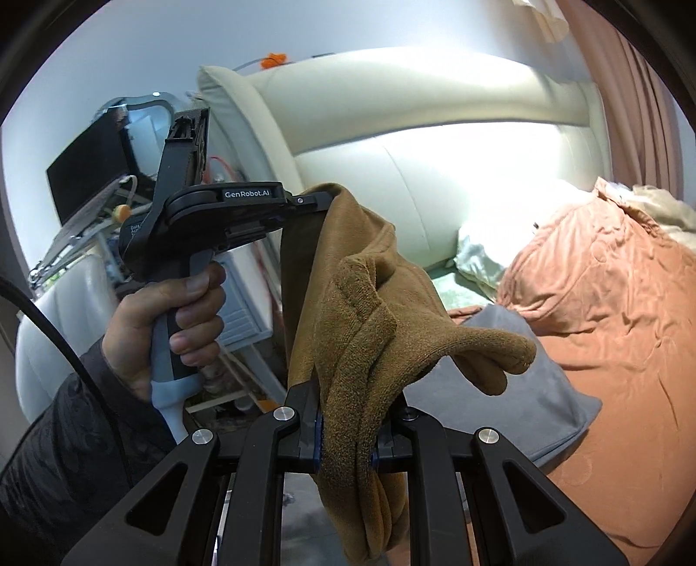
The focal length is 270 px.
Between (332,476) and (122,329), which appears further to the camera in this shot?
(122,329)

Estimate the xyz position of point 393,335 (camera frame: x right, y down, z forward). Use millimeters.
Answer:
(15, 14, 87)

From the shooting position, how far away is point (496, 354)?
0.279 feet

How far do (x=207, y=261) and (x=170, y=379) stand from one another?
8.2cm

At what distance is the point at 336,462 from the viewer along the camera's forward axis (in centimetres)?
7.4

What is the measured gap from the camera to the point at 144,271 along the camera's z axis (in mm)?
139

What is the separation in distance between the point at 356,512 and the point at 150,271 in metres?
0.168

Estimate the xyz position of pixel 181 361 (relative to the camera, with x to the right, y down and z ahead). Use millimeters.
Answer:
(-105, 46, 153)

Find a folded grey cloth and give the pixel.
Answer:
(513, 392)

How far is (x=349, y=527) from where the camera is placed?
86 mm

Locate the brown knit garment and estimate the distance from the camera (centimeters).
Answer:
(348, 314), 9.0 centimeters

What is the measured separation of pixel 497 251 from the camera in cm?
46.3

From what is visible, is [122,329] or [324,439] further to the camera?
[122,329]

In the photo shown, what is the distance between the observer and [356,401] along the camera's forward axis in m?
0.079

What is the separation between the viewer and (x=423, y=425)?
0.075 meters

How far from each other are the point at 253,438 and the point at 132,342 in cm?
13.3

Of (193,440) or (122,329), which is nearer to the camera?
(193,440)

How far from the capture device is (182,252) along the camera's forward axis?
0.144m

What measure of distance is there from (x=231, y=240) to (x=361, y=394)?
126mm
